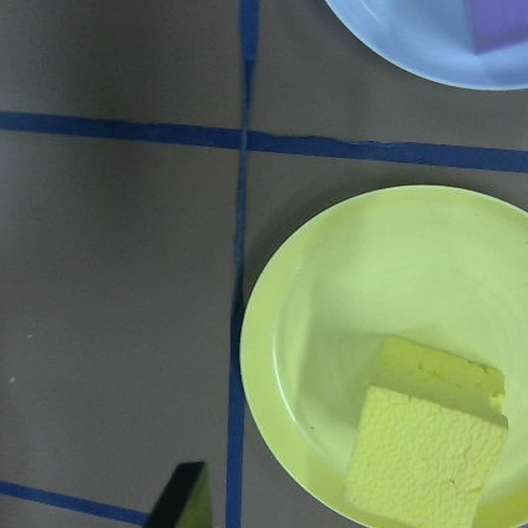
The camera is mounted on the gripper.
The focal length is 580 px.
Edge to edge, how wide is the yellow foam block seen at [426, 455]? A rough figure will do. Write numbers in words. six centimetres
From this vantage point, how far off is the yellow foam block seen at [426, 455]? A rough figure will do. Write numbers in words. twenty-six centimetres
